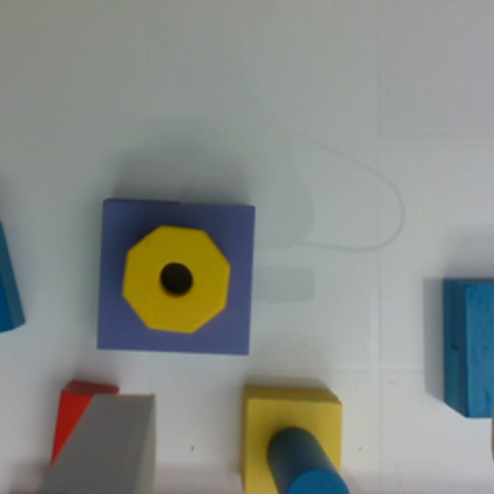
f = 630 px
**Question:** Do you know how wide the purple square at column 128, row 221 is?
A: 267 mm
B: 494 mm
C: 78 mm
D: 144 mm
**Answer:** C

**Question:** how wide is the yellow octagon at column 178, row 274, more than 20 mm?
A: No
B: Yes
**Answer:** B

